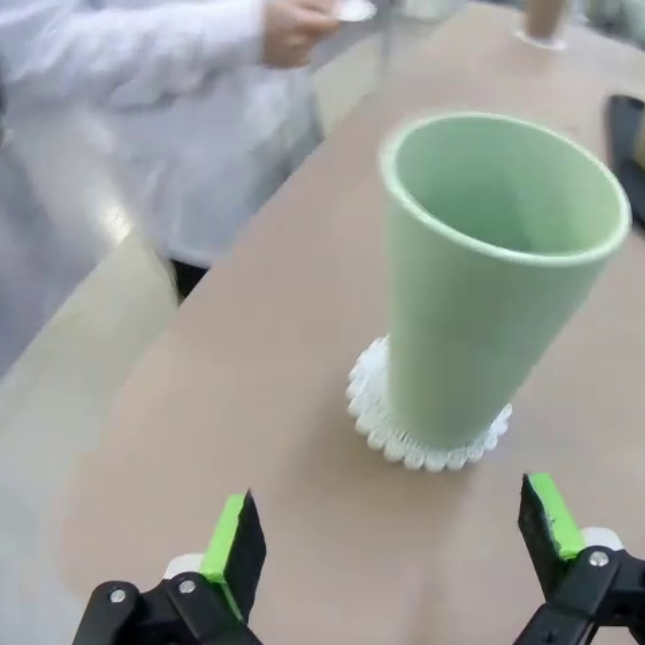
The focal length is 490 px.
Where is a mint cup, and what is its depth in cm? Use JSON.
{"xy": [492, 282], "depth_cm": 13.5}
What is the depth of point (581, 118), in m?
0.529
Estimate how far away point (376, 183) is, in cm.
38.8
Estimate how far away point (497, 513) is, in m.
0.233
